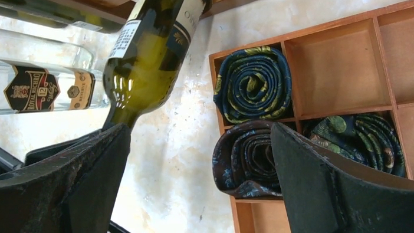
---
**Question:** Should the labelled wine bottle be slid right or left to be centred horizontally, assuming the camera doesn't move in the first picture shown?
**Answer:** Right

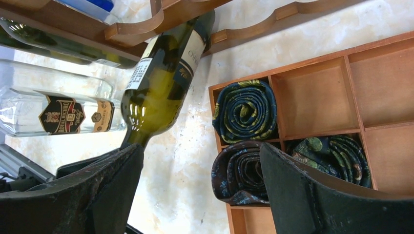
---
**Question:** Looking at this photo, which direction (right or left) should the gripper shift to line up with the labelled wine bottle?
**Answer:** Left

